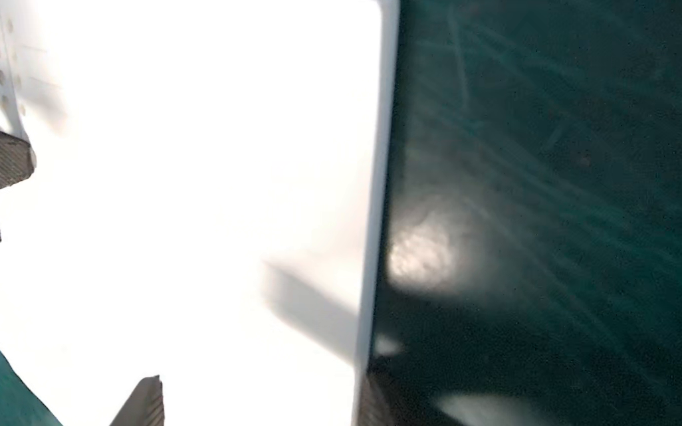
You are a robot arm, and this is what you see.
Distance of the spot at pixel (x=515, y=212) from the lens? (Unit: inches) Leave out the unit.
3.0

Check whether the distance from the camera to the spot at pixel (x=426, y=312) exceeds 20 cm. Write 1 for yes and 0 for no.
0

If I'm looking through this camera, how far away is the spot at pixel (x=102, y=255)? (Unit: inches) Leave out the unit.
5.7

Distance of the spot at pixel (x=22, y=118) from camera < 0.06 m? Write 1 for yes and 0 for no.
0

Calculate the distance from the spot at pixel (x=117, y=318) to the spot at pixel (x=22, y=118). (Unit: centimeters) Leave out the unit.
7.9

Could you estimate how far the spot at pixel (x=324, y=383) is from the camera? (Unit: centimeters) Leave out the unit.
10.7

